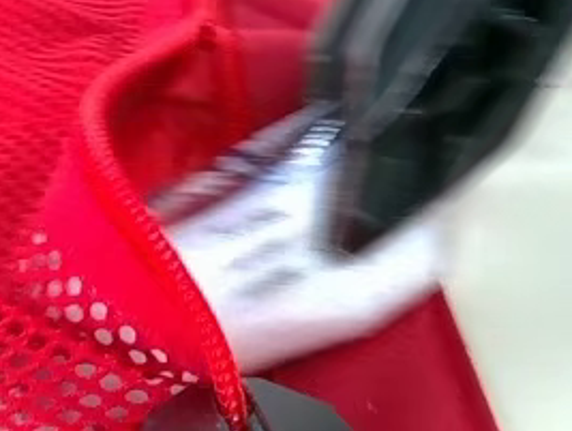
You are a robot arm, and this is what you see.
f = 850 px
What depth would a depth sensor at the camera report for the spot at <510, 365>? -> 5.7 in
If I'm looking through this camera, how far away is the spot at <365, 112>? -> 5.0 in
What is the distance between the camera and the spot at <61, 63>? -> 7.6 in
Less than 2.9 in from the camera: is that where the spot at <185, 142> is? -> no
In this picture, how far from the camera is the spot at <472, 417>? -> 5.4 in
